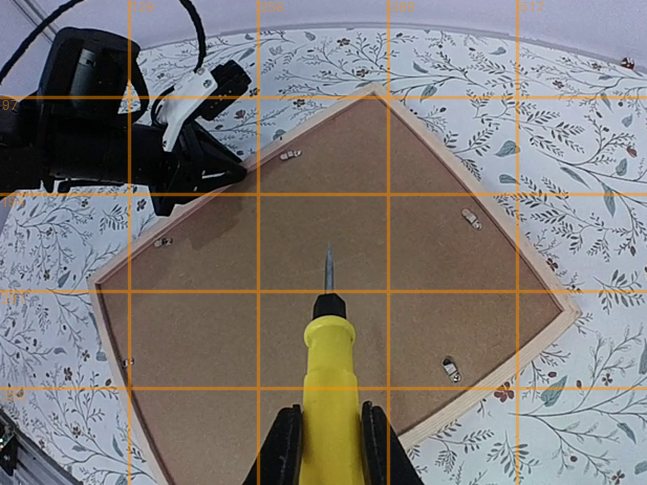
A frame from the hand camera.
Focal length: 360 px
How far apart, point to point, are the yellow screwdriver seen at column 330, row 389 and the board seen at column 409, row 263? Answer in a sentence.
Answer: They're about 0.230 m apart.
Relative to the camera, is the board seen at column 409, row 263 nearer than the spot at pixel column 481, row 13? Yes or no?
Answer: Yes.
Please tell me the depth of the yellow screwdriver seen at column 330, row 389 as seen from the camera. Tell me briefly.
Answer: Close to 0.098 m.
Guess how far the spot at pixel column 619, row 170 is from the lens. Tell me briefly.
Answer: About 0.305 m from the camera.
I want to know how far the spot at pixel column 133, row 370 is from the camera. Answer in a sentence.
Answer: Its depth is about 0.336 m.
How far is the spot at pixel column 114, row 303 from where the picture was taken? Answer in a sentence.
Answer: I'd estimate 0.370 m.
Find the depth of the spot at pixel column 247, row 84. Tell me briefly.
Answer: 0.280 m or so.
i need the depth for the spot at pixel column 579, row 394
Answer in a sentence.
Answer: The depth is 0.247 m.
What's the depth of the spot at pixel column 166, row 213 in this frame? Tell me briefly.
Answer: Approximately 0.310 m.
